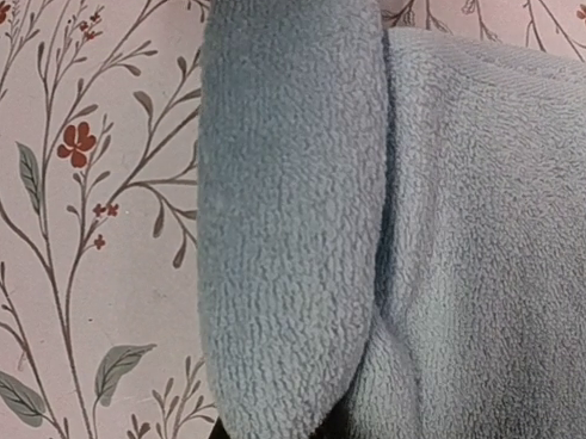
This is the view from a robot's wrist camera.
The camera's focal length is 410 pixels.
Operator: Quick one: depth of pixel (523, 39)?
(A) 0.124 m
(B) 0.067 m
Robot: (A)
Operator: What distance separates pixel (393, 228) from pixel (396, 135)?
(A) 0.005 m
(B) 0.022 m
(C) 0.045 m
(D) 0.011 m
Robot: (B)
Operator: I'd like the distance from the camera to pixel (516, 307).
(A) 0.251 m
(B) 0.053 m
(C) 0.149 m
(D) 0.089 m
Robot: (D)
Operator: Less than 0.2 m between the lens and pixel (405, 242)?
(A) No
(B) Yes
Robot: (B)
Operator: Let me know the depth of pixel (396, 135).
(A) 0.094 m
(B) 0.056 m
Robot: (A)
